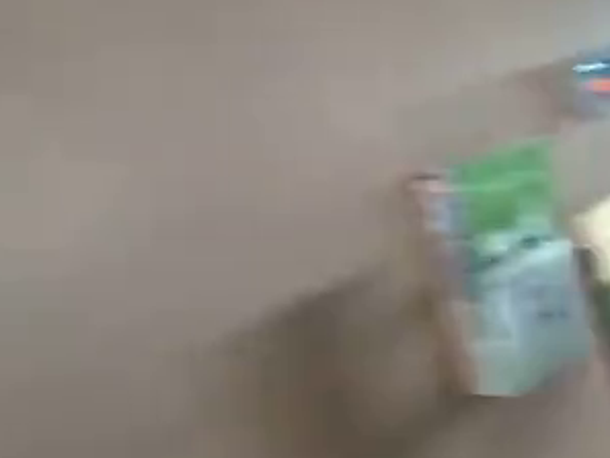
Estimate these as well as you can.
- the spot at pixel (134, 253) observed depth (centimetres): 56.3
- lens-to-spot at pixel (50, 146) distance (centimetres): 52.9
- range to the spot at pixel (130, 401) (centimetres): 53.8
- the spot at pixel (360, 157) depth value (centimetres): 76.3
- sensor-to-spot at pixel (401, 374) distance (centimetres): 75.2
- 3D distance between the spot at pixel (50, 146) and the spot at pixel (401, 374) (centimetres): 39.4
- the spot at pixel (134, 253) ↔ the spot at pixel (155, 309) distance (centimetres): 4.3
